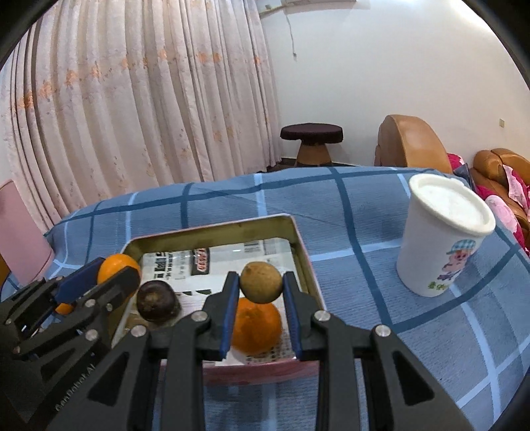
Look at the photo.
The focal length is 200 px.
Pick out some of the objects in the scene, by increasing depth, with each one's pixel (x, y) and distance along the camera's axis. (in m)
- orange fruit: [257, 329]; 0.126 m
- newspaper: [194, 275]; 0.218 m
- pink container: [283, 226]; 0.221 m
- brown leather sofa: [403, 141]; 0.792 m
- dark brown stool: [313, 151]; 1.809 m

